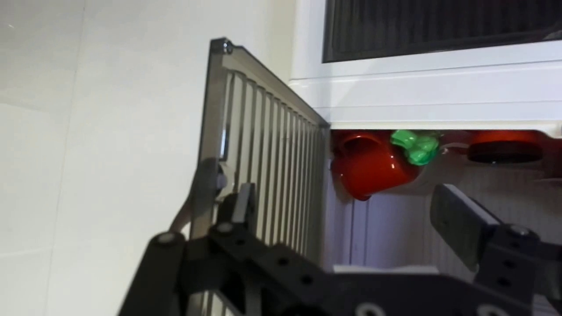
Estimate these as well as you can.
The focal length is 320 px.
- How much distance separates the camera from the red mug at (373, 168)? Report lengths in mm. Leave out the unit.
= 437
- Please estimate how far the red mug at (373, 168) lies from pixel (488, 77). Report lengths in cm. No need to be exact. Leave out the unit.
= 19
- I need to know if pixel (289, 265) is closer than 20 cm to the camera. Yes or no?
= yes
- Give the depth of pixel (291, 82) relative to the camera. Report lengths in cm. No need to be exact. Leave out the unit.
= 35
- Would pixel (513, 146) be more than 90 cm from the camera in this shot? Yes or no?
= no
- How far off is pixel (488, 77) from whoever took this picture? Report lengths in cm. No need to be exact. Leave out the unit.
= 27
